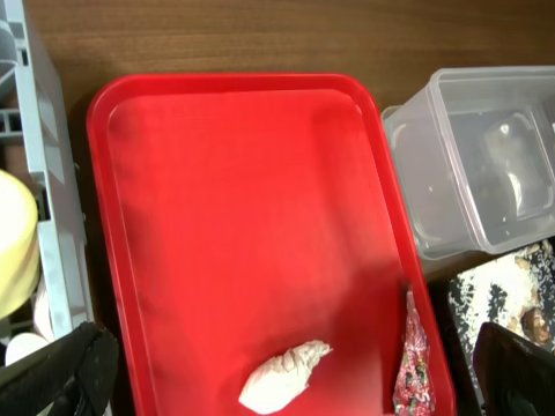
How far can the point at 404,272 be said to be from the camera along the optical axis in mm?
410

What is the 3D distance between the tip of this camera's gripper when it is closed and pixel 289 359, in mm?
245

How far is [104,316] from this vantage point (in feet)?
0.99

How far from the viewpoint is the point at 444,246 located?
1.302ft

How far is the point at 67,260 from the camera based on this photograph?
22.1 cm

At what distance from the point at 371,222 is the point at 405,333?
0.404 ft

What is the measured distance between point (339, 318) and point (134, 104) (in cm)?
28.0

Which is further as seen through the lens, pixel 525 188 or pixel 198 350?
pixel 525 188

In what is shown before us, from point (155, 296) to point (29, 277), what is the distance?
0.346 feet

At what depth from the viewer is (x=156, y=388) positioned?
0.30 meters

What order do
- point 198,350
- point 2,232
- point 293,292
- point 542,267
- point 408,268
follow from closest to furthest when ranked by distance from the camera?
point 2,232
point 198,350
point 293,292
point 408,268
point 542,267

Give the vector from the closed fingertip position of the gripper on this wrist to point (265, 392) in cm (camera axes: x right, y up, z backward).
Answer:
(-1.4, -11.5, -20.8)

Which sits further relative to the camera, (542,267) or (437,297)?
(542,267)

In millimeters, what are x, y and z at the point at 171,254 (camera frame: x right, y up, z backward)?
(-91, -41, -329)

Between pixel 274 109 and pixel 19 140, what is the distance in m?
0.22

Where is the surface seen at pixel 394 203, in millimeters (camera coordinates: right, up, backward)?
(133, 4, -417)

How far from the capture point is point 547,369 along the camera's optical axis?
0.216ft

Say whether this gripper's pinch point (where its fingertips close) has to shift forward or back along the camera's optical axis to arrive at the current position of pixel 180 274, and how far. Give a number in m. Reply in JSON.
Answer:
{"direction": "forward", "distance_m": 0.233}

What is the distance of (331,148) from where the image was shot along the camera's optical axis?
1.350ft

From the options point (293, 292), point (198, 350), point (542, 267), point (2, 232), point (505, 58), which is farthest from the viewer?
point (505, 58)

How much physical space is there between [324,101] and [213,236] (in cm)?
19.8

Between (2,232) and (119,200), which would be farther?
(119,200)

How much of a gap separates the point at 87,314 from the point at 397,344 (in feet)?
0.97

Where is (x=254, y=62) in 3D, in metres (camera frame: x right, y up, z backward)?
(-0.024, 0.155, -0.403)

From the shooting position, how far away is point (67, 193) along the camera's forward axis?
25.7cm

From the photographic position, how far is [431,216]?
39.7 cm

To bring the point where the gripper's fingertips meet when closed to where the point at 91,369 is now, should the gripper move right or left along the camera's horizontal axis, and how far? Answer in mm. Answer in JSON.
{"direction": "left", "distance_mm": 47}
